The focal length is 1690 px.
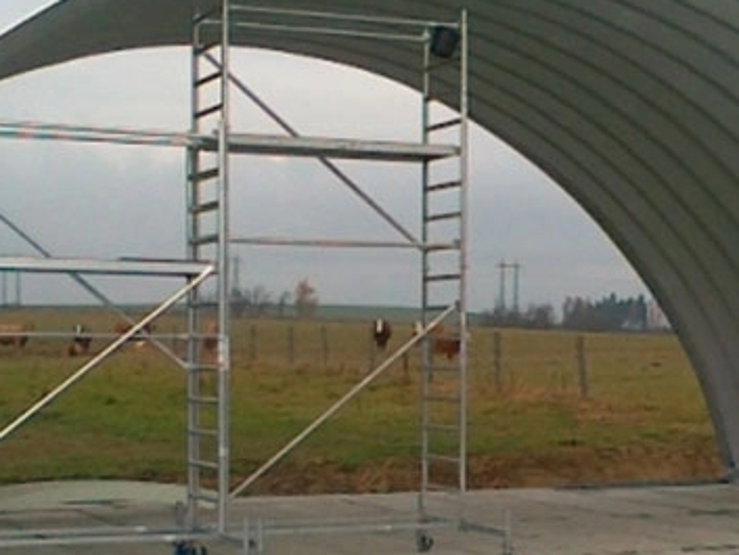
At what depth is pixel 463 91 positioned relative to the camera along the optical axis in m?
12.9

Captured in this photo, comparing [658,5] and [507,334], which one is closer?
[658,5]

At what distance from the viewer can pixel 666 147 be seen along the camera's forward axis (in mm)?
16885

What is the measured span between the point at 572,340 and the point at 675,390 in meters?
32.0

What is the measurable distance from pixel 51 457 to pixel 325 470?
4590mm

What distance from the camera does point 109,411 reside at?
32666mm

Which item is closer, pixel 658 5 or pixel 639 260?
pixel 658 5

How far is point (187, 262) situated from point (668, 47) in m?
4.96

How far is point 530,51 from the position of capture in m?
16.2

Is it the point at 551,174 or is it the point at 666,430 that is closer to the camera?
the point at 551,174

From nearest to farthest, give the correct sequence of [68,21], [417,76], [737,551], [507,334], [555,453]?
[68,21]
[737,551]
[417,76]
[555,453]
[507,334]

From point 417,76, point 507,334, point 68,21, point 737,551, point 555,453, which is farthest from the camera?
point 507,334

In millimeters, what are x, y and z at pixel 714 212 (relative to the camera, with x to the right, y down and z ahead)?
(3584, -674, 17480)

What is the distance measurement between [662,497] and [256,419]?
11.8 meters

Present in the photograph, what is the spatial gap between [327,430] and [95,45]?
1491 cm

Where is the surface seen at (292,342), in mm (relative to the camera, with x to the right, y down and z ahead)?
(-1831, 1533, 39926)

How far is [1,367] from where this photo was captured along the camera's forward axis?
45.5 metres

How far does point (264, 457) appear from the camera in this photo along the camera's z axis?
24.6 metres

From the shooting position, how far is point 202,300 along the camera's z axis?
13711 mm

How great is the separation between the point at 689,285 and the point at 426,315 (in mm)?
5771

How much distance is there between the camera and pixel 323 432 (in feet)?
95.5

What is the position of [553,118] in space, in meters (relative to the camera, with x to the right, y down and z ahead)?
(1.93, -1.66, 17.62)

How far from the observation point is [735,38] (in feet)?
48.3
